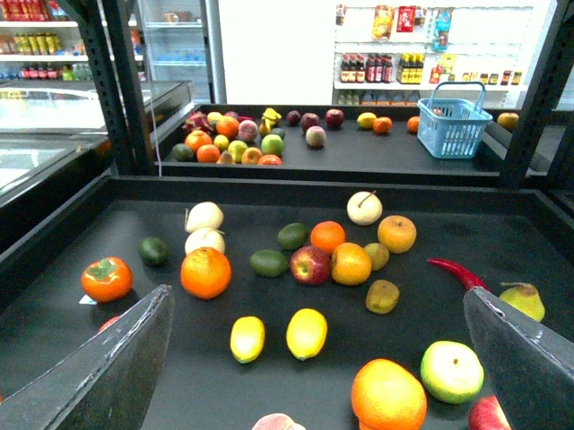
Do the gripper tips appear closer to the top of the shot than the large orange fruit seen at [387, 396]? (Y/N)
Y
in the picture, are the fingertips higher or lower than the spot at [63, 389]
higher
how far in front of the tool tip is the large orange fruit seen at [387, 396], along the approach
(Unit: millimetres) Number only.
202
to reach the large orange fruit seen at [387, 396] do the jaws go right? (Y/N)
Y
